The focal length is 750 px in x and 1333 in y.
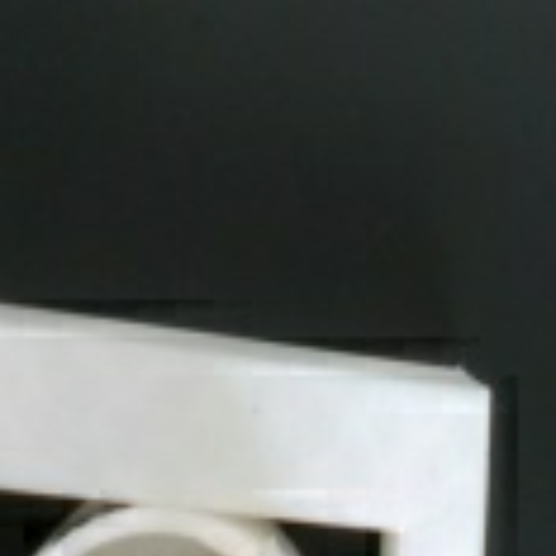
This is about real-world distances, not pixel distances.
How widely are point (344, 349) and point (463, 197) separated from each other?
3.9 cm

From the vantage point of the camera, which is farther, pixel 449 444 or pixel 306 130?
pixel 306 130

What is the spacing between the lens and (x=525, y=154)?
19.7cm

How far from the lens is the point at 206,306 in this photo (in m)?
0.20

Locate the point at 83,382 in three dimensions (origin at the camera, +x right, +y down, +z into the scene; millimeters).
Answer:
(-42, 13, 168)

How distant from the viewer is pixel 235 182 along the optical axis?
0.20m

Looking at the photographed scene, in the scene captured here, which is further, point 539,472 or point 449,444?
point 539,472

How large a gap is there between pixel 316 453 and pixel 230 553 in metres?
0.02

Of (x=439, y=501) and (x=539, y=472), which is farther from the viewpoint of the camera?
(x=539, y=472)

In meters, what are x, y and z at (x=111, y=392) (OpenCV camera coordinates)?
(-0.036, 0.014, 0.169)

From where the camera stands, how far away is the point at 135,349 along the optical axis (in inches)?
6.63

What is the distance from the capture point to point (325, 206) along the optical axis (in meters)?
0.20

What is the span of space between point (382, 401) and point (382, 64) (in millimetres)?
55

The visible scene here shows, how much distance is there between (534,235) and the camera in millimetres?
198

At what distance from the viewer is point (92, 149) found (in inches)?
7.78

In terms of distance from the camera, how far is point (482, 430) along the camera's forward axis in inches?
6.69

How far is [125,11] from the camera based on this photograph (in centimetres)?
19.7

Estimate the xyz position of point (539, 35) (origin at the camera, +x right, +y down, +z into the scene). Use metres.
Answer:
(0.070, -0.037, 0.197)

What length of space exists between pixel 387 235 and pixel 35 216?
0.290ft

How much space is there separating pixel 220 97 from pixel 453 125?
2.40 inches
